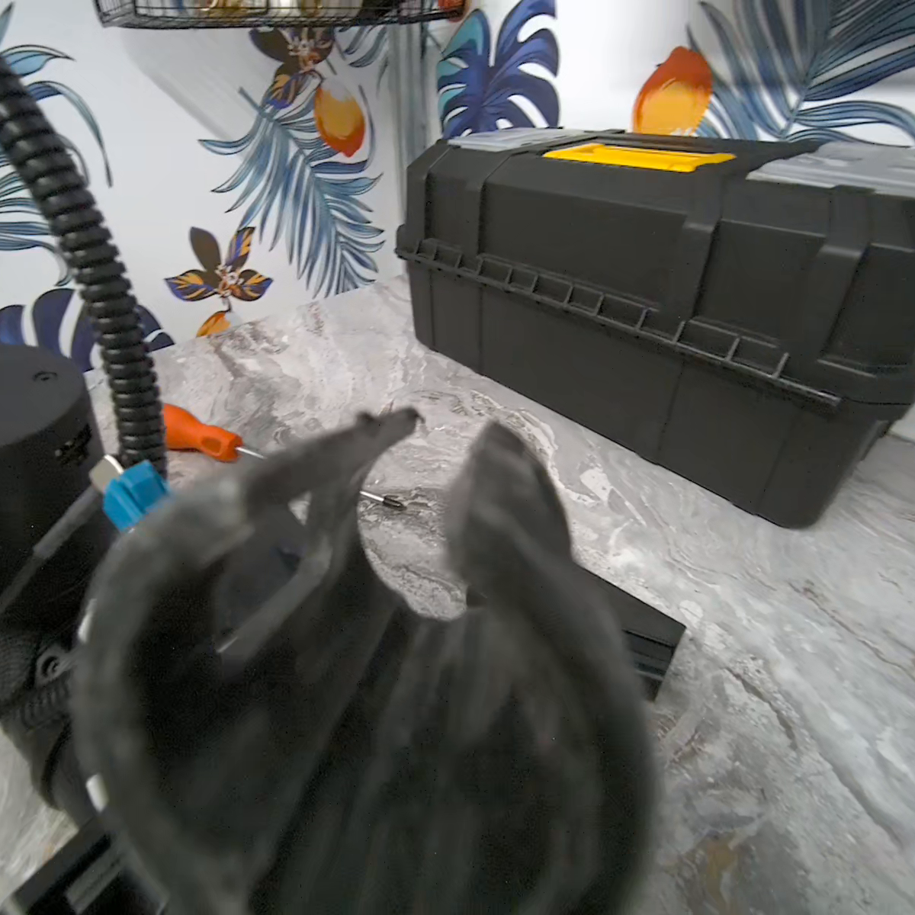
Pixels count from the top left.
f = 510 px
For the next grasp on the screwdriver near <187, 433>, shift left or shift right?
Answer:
I'd say left.
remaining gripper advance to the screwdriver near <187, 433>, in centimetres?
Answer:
The screwdriver near <187, 433> is 31.8 cm ahead.
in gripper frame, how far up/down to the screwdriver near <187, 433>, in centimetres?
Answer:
It's 9.0 cm down in the gripper's frame.
